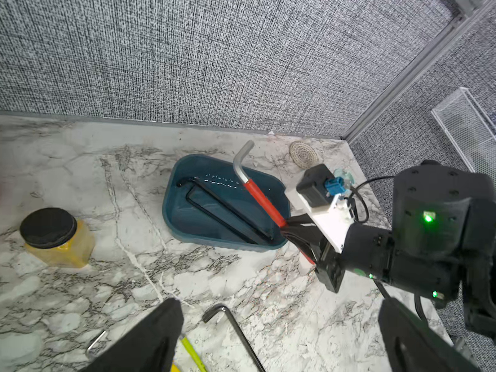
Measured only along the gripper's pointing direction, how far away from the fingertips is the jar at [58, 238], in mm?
122 mm
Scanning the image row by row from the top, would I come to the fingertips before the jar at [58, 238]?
No
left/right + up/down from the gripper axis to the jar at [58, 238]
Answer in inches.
Left by 9.6 in / down by 2.5 in
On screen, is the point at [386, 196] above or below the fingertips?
Above
